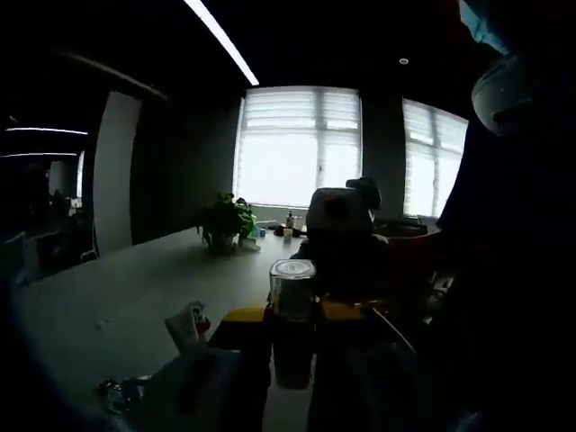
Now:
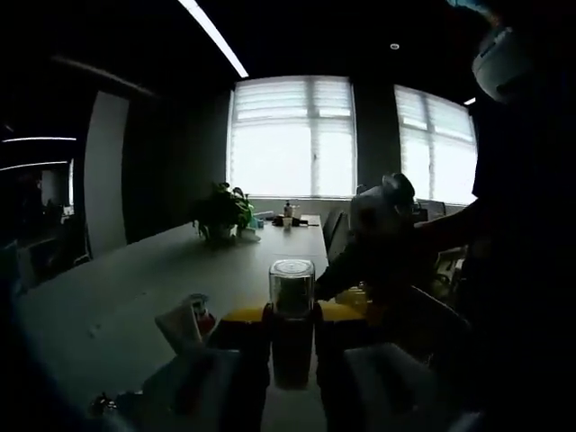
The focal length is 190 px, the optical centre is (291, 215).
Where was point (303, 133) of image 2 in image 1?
[310, 144]
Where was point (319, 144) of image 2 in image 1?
[325, 156]
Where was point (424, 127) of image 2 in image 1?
[430, 142]
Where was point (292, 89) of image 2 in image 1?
[301, 99]
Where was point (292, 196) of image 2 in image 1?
[297, 206]
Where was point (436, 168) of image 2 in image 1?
[439, 184]
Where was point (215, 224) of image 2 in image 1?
[218, 233]
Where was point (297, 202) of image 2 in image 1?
[299, 213]
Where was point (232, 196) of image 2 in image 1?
[236, 207]
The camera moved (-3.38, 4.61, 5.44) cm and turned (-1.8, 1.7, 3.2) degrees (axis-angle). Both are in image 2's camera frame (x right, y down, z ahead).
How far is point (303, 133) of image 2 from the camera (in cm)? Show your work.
Same point in image 1: (310, 144)
Lens distortion: too large to triangulate
Depth by eye ≈ 235.1 cm
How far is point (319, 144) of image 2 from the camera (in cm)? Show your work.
Same point in image 1: (325, 156)
Lens distortion: small
Corrected for the turn = (325, 156) rotated by (1.8, -1.7, -3.2) degrees = (316, 148)
Parallax in y = 148 − 144 = 4 px, too small to triangulate
Depth by eye ≈ 235.2 cm
